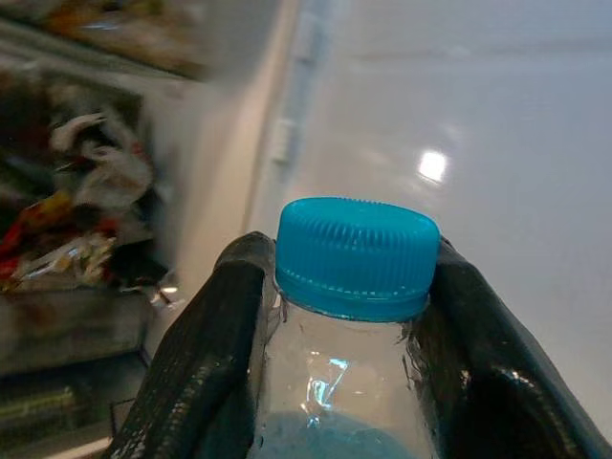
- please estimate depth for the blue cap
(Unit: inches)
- I'd say 2.5 inches.
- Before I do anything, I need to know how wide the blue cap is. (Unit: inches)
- Maybe 1.1 inches.
